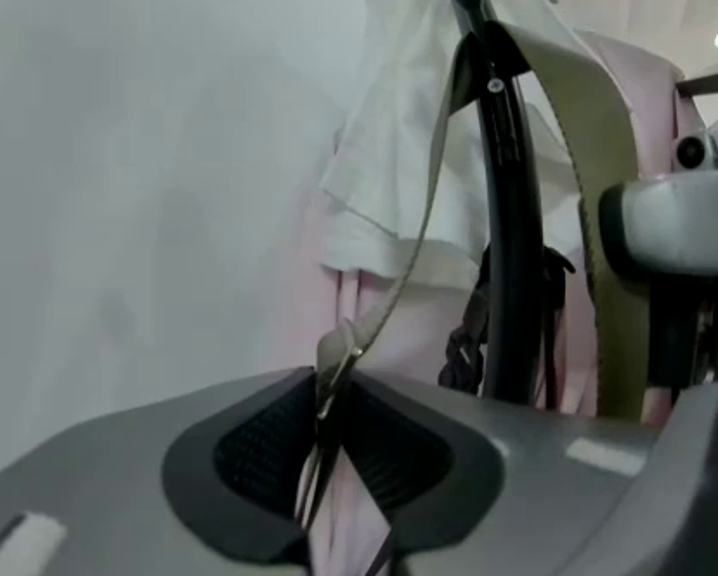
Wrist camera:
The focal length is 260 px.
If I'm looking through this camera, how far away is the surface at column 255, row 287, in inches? About 9.0 in from the camera.
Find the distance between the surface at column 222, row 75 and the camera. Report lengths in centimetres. Approximately 18.7 cm.
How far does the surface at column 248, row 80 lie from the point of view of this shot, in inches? Roughly 8.0 in.
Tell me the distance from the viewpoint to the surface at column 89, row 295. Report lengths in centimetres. 15.6 cm, roughly.
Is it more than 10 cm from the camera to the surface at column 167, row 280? Yes
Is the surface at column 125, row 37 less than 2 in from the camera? No
